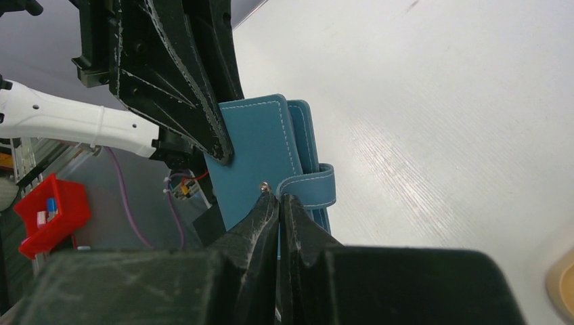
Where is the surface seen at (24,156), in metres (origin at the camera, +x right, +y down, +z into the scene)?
(-0.804, -0.014, 0.893)

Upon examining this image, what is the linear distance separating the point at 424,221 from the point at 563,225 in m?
0.162

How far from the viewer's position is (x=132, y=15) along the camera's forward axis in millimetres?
148

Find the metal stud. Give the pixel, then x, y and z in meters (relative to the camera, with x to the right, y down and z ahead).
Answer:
(265, 183), at (-0.011, 0.013, 0.168)

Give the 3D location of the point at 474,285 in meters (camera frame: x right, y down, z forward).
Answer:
(0.020, 0.013, 0.031)

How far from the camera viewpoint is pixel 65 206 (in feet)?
2.165

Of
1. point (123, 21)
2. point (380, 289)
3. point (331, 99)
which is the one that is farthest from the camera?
point (331, 99)

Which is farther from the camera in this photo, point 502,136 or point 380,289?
point 502,136

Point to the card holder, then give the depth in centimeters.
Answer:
(254, 145), 16.4 centimeters

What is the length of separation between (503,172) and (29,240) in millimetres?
926

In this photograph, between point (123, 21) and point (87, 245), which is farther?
point (87, 245)

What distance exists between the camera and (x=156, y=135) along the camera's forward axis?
47.6 centimetres

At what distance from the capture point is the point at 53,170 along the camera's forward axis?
2.685 feet

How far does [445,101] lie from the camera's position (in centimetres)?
46.6

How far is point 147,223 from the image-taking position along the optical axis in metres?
0.641

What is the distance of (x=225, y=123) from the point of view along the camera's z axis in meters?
0.168

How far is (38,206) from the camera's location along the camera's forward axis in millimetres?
712

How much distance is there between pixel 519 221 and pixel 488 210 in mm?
37

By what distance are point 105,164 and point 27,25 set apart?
333 millimetres
